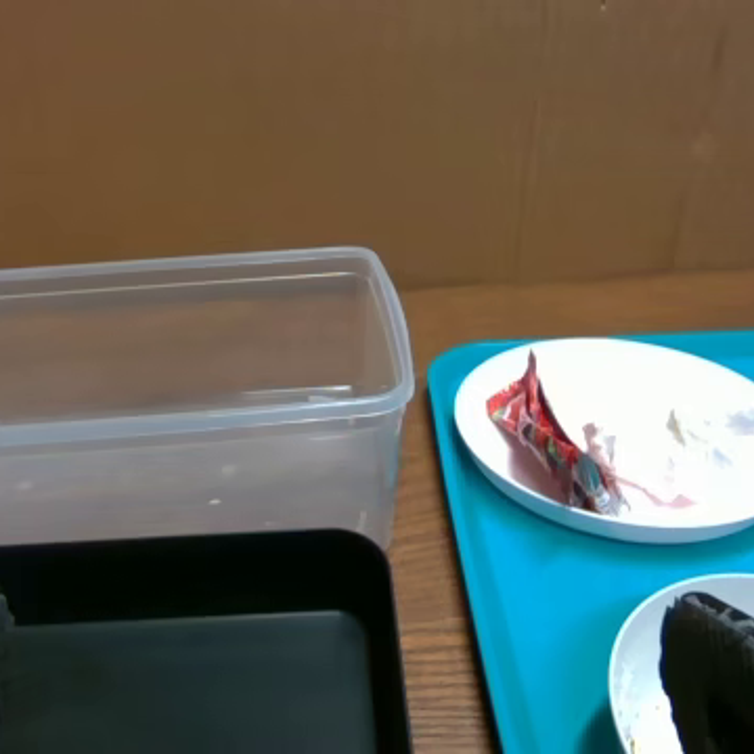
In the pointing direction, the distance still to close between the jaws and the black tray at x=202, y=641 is 0.14 m.
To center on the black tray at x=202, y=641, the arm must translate left.
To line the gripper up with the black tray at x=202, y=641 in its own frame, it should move 0.06 m to the left and 0.15 m down.
